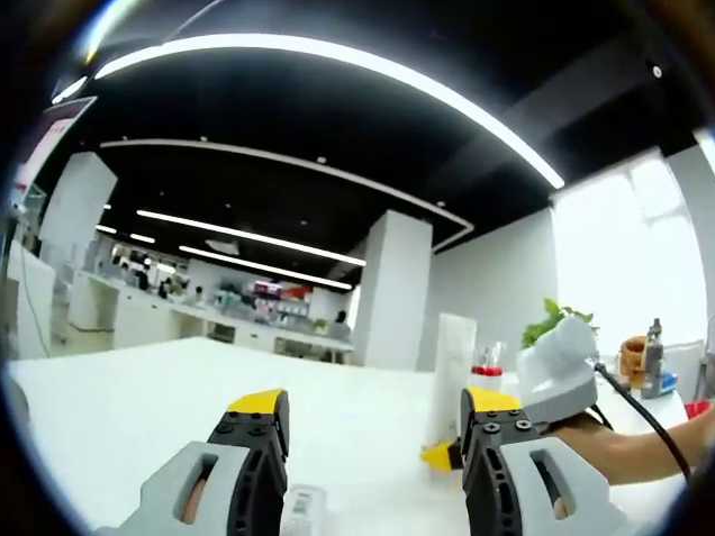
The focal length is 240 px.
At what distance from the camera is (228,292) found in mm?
4845

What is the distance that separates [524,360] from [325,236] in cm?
438.5

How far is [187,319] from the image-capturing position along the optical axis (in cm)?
219.4

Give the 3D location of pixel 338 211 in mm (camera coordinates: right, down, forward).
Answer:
(-288, -865, 3599)

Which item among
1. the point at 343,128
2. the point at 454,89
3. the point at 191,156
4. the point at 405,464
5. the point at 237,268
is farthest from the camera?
the point at 237,268

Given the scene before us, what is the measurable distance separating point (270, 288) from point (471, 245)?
4055 mm

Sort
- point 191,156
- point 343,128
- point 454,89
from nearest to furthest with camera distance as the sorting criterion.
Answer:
1. point 454,89
2. point 343,128
3. point 191,156

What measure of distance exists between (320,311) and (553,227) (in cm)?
449.2

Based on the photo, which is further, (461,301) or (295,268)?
(295,268)

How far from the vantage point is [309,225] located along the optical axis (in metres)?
4.10

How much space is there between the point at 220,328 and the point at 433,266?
376.8 centimetres

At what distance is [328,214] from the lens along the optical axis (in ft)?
12.14

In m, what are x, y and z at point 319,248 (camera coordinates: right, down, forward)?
(-0.774, -0.395, 4.858)

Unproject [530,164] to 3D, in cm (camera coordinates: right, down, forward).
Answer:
(160.4, -101.6, 165.9)

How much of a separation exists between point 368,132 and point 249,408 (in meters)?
2.58

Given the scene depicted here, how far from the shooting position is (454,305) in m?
3.46

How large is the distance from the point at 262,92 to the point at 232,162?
126.5 centimetres

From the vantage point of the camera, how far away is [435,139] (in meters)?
2.09

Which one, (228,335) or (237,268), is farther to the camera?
(237,268)

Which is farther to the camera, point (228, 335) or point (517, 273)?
point (228, 335)

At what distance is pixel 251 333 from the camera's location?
208.9cm

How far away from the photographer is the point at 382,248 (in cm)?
310.1

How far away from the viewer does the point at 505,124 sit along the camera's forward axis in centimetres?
138.8
